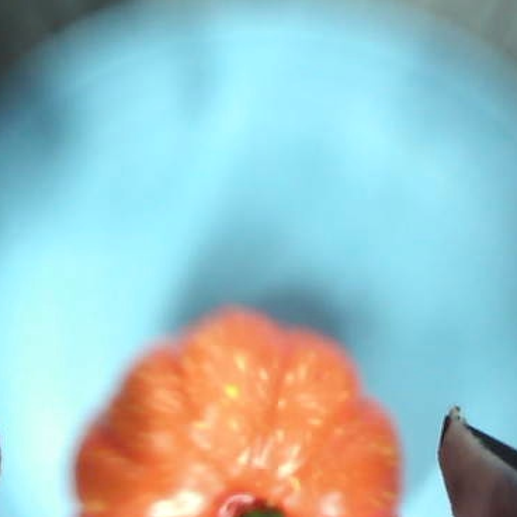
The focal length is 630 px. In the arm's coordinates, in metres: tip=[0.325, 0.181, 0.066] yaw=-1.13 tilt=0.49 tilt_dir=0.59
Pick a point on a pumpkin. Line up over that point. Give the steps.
Pumpkin: at (238, 475)
Spot straight below the gripper: (221, 432)
Gap right in the picture: about 0.003 m
Gap up in the picture: about -0.009 m
Picture right, in the arm's axes = (cos(yaw), sin(yaw)) = (cos(-1.13), sin(-1.13)) = (0.427, -0.904)
Picture up, in the arm's axes = (-sin(yaw), cos(yaw)) = (0.904, 0.427)
Move = gap right * picture right + gap up * picture up = 0.003 * (0.427, -0.904) + (-0.009) * (0.904, 0.427) = (-0.007, -0.007) m
New position = tip + move = (0.325, 0.181) + (-0.007, -0.007) = (0.318, 0.174) m
Length of the move = sqrt((-0.007)^2 + (-0.007)^2) = 0.010 m
Lined up already (within 0.02 m)? 0.010 < 0.02, so yes
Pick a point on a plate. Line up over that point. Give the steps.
Plate: at (323, 226)
Spot straight below the gripper: (221, 432)
Gap right in the picture: about 0.026 m
Gap up in the picture: about 0.057 m
Picture right, in the arm's axes = (cos(yaw), sin(yaw)) = (cos(-1.13), sin(-1.13)) = (0.427, -0.904)
Picture up, in the arm's axes = (-sin(yaw), cos(yaw)) = (0.904, 0.427)
Move = gap right * picture right + gap up * picture up = 0.026 * (0.427, -0.904) + 0.057 * (0.904, 0.427) = (0.063, 0.001) m
New position = tip + move = (0.325, 0.181) + (0.063, 0.001) = (0.388, 0.182) m
Length of the move = sqrt(0.063^2 + 0.001^2) = 0.063 m
Lined up already (within 0.02 m)? 0.063 >= 0.02, so no
